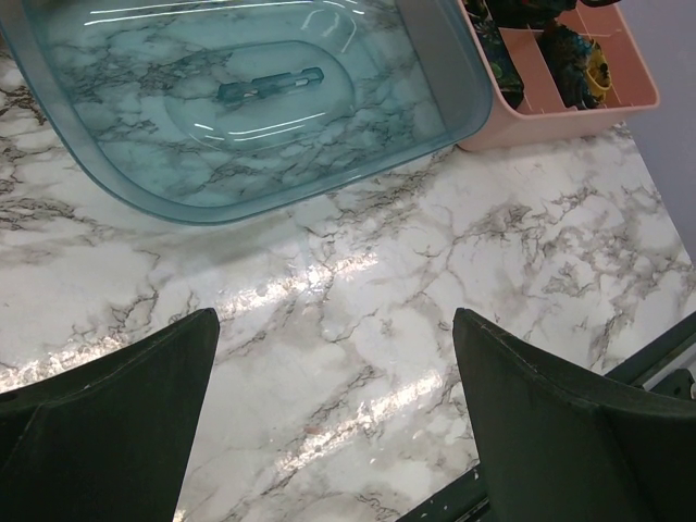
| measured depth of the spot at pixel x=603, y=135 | 61.7 cm |
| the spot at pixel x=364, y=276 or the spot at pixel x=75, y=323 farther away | the spot at pixel x=364, y=276 |
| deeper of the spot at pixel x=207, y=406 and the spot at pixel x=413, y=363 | the spot at pixel x=413, y=363 |
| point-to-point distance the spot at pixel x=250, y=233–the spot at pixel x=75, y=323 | 13.5 cm |
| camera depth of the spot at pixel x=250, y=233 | 34.1 cm |
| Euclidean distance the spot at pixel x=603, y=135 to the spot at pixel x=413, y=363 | 48.3 cm |
